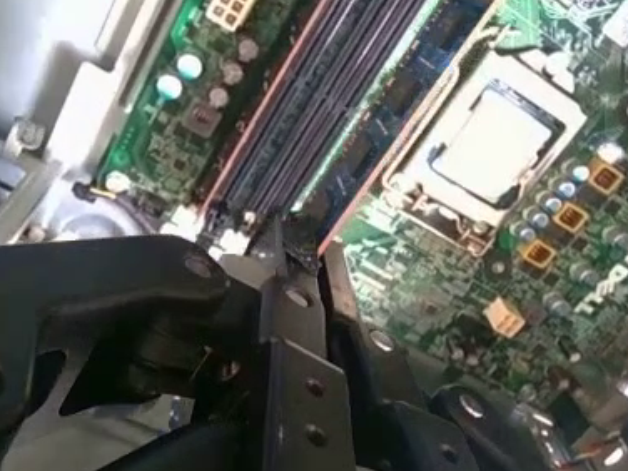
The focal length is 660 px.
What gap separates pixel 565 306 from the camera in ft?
0.908

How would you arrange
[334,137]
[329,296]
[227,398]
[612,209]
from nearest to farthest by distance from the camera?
[227,398] < [329,296] < [334,137] < [612,209]

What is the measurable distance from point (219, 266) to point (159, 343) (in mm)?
20

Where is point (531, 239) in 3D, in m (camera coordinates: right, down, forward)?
(0.084, 0.002, 0.262)

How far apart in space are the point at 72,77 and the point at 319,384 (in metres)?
0.191

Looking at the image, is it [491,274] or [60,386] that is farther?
[491,274]

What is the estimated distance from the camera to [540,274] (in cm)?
27.8

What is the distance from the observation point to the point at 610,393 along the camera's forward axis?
0.281 metres

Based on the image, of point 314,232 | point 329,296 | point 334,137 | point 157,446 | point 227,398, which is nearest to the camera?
point 157,446

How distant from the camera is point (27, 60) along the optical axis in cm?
23.9

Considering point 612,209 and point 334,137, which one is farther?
point 612,209

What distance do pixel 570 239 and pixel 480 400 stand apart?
0.171 m

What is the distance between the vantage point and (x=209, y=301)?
107 mm

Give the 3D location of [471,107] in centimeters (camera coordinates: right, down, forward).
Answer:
(5.5, -4.4, 24.0)

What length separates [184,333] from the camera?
0.105 m

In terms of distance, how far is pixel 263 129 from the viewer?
23.3 cm

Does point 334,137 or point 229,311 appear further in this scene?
point 334,137

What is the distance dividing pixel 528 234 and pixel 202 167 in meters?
0.127

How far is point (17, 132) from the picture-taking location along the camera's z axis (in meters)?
0.224

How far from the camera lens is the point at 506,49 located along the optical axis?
235 mm

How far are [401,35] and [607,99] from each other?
0.264 ft

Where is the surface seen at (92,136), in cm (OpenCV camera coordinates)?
(-8.2, -3.7, 24.3)

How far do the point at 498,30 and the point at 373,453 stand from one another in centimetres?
17.6
